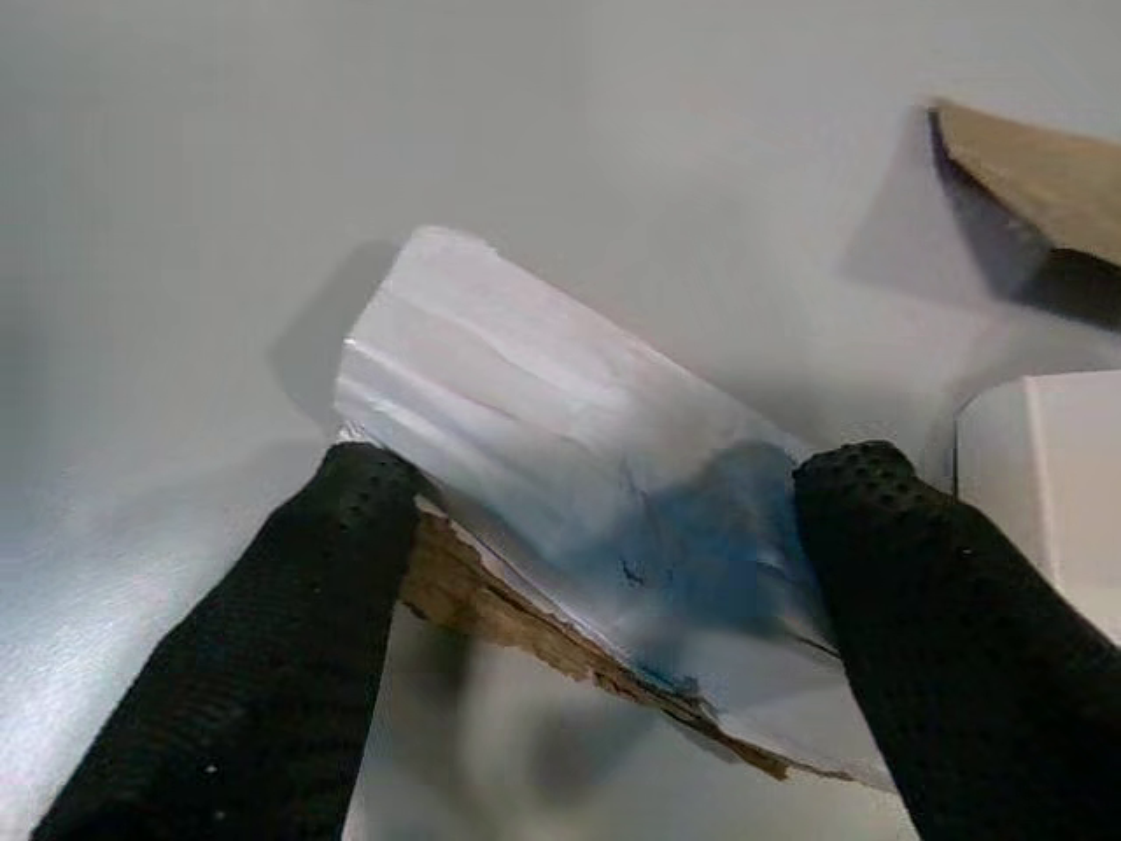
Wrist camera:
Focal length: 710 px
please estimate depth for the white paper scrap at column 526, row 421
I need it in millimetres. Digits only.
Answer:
94
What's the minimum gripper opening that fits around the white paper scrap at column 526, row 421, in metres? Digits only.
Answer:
0.040
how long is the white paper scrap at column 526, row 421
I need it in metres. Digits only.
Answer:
0.075
